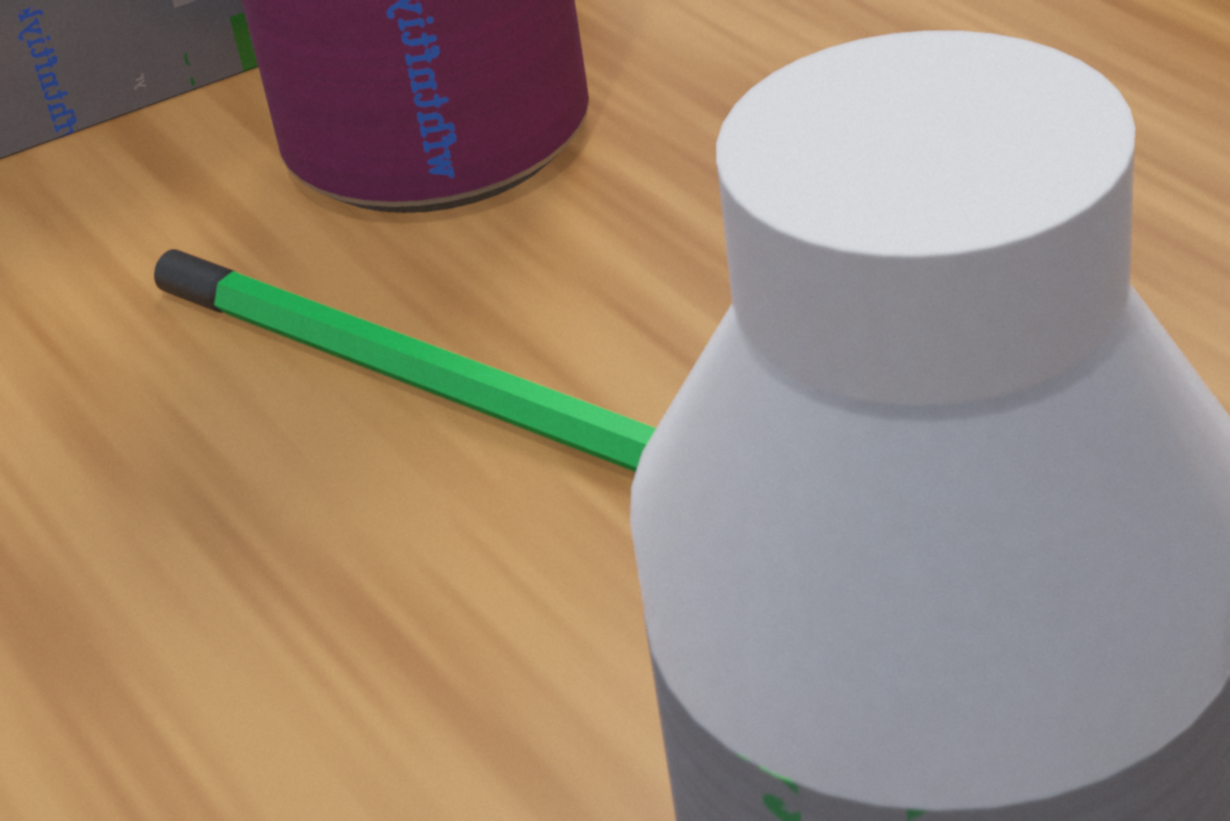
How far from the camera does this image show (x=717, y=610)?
17.1cm

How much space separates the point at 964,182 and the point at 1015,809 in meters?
0.049

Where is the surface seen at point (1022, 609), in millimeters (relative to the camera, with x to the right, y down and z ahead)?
(30, 14, 162)

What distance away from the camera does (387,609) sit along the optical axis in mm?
291

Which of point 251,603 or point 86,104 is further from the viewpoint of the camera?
point 86,104

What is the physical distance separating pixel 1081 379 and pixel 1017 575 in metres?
0.015

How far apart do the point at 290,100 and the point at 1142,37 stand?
144 millimetres

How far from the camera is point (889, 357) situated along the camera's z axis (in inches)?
6.17

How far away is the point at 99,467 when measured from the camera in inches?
12.66

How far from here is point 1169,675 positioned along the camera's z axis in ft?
0.552

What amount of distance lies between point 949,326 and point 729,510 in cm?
2.5

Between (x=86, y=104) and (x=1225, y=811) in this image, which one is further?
(x=86, y=104)

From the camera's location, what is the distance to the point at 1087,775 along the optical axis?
0.558 ft

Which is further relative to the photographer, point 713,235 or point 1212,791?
point 713,235

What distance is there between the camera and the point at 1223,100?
36.1cm

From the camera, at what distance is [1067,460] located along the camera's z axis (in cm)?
16.2

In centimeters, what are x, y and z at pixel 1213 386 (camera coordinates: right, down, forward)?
(8.2, -0.3, 30.6)
